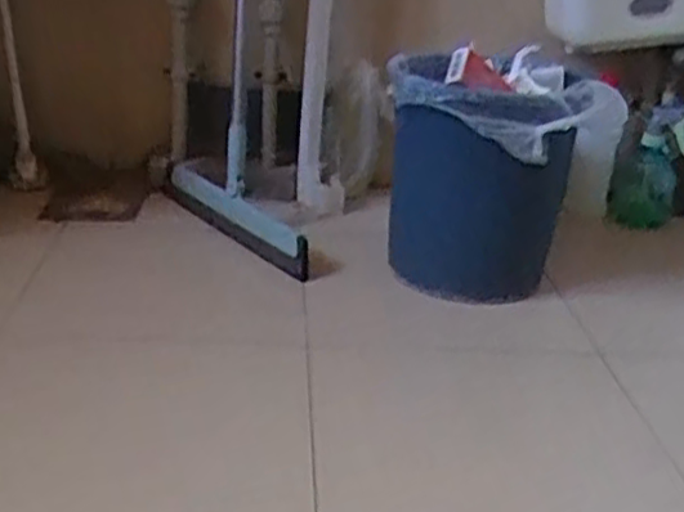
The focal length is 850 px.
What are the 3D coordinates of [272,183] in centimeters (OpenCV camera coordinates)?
(-9.5, -10.0, 116.9)

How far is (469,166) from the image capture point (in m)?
0.905

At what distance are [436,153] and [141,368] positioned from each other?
14.39 inches

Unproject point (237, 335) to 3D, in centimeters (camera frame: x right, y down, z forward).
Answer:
(-10.3, 7.9, 84.5)

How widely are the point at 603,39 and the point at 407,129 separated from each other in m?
0.327

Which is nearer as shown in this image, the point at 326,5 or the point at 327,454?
the point at 327,454

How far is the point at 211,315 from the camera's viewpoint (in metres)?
0.858

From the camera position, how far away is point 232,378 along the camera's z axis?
2.653 ft

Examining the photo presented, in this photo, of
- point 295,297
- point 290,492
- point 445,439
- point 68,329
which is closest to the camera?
point 290,492

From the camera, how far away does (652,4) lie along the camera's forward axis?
3.389 feet

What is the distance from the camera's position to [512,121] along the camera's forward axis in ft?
2.717

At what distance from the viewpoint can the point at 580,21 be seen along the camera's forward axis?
1009 mm

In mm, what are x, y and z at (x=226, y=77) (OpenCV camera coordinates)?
(-200, -308, 1469)

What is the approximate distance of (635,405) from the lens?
2.501 ft

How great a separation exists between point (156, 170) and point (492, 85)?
69.6cm

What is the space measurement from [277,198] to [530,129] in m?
0.459

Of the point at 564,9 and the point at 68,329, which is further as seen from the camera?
the point at 564,9

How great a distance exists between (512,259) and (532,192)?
7.9cm

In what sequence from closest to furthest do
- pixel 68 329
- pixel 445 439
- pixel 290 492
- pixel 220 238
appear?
1. pixel 290 492
2. pixel 445 439
3. pixel 68 329
4. pixel 220 238

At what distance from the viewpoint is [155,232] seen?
106.0 centimetres

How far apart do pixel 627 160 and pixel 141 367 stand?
28.16 inches

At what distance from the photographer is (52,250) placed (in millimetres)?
1012

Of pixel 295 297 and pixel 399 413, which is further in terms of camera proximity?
pixel 295 297
